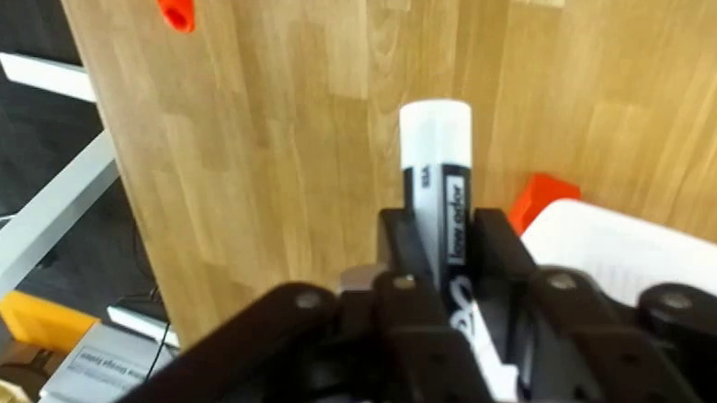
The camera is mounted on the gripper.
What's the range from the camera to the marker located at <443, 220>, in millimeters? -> Around 168 millimeters.
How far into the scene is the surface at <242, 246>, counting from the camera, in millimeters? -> Looks like 604 millimeters.
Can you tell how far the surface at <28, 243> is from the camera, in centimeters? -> 116 centimeters or so.
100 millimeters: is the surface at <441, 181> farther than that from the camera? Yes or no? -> Yes
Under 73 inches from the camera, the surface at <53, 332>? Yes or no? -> No
